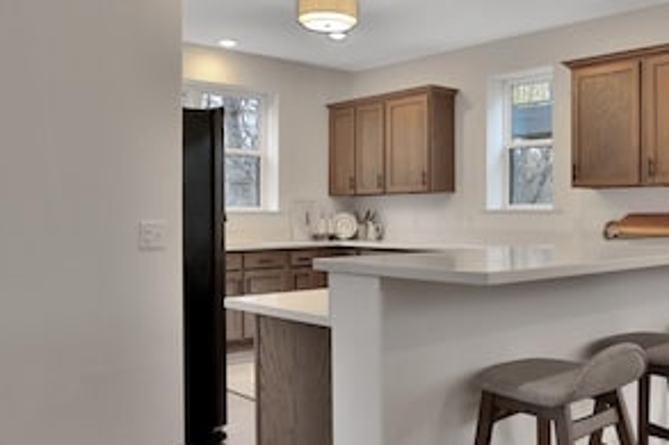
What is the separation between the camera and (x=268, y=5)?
17.1ft

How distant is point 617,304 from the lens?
246 centimetres

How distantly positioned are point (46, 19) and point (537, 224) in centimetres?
401

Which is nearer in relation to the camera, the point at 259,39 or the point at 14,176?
the point at 14,176

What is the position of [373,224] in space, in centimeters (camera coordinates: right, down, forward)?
(43, 2, 742)

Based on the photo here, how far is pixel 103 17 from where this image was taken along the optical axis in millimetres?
3274

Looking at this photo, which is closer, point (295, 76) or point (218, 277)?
point (218, 277)

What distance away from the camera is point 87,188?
128 inches

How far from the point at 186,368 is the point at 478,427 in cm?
212

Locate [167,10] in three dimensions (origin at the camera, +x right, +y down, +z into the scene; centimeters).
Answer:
(-73, -97, 344)

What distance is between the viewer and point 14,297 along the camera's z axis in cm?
309

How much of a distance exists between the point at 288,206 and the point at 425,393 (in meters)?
5.34

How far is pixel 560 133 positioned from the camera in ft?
18.6

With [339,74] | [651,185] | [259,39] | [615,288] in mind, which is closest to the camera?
[615,288]

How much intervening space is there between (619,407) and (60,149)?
7.96ft

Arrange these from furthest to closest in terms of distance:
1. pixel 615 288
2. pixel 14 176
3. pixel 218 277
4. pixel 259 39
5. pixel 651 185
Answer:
pixel 259 39 → pixel 651 185 → pixel 218 277 → pixel 14 176 → pixel 615 288

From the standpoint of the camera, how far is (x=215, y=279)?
12.4 feet

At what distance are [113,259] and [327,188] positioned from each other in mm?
4256

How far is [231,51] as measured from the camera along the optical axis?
6728 mm

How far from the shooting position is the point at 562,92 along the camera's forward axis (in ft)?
18.5

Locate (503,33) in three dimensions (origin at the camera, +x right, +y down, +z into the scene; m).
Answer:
(1.43, -1.59, 5.91)

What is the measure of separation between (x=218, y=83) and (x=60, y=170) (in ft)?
11.9

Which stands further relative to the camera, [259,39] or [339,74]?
[339,74]
